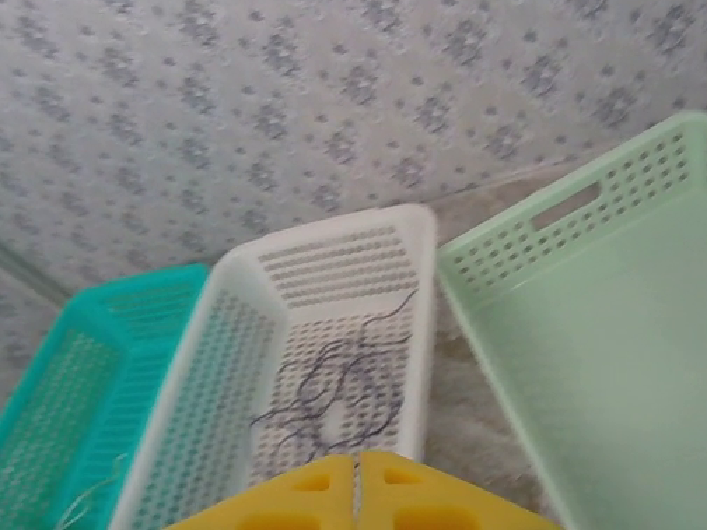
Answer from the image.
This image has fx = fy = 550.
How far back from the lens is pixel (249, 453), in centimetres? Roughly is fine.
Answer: 54 centimetres.
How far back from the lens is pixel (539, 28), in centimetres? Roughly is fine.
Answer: 51 centimetres.
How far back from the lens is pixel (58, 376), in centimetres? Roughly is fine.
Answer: 68 centimetres.
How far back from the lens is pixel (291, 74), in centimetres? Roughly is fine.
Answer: 58 centimetres.
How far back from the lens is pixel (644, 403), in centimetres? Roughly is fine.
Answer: 41 centimetres.
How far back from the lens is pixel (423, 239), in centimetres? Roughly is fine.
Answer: 50 centimetres.
